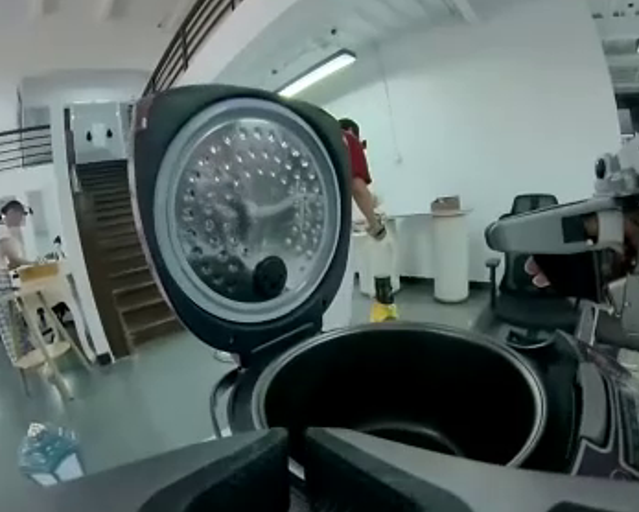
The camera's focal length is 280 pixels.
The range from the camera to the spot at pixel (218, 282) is 25.9cm.
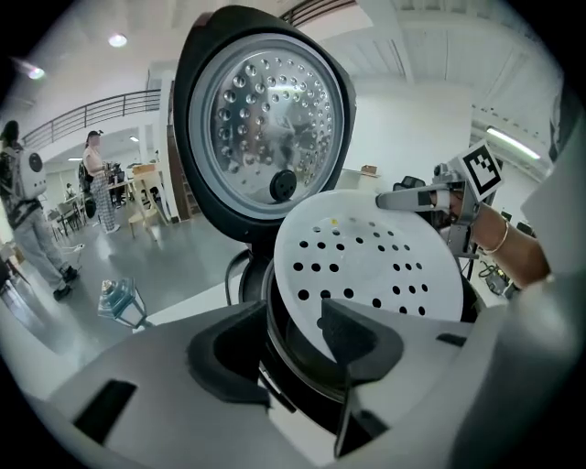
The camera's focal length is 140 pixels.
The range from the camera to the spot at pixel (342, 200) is 16.3cm.
